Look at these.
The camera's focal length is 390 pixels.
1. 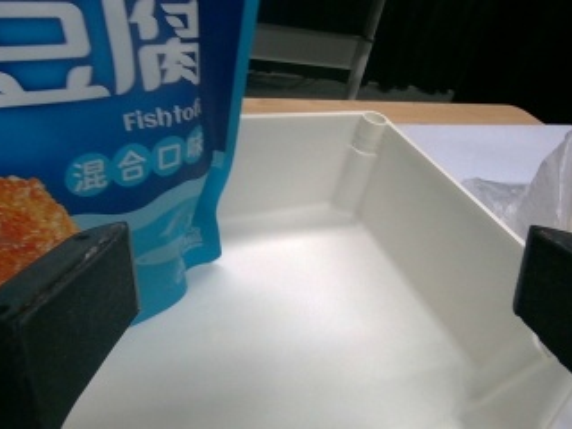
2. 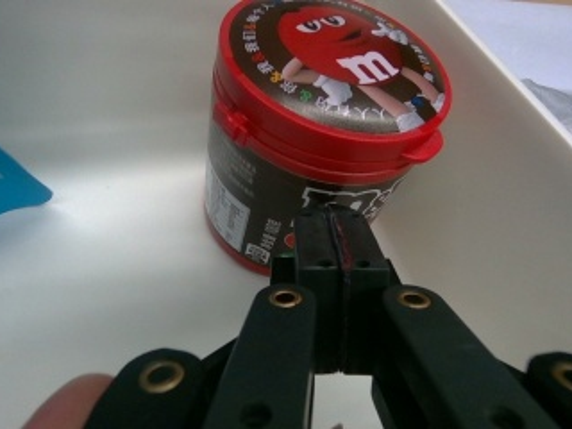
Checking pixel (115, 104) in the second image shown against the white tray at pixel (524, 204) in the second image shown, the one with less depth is the white tray at pixel (524, 204) in the second image shown.
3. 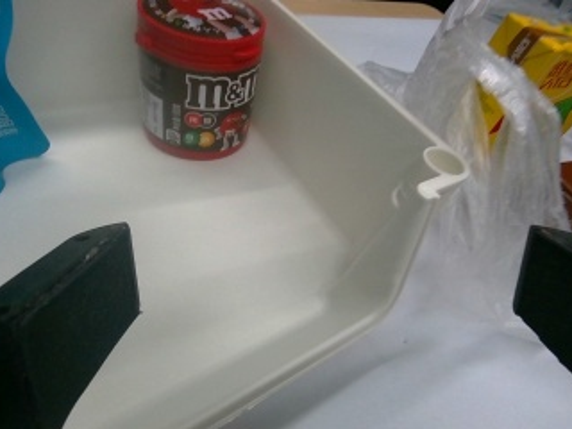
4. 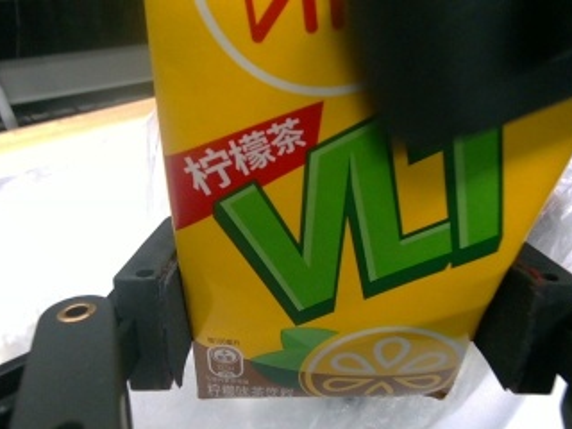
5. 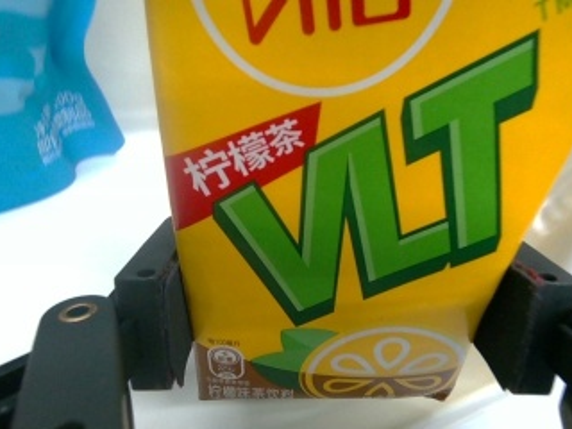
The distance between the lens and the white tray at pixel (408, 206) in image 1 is 26.0 cm.
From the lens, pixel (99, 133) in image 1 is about 13.6 cm away.
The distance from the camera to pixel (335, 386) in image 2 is 12.4 cm.
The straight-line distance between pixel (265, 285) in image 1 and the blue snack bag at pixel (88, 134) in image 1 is 14.3 cm.
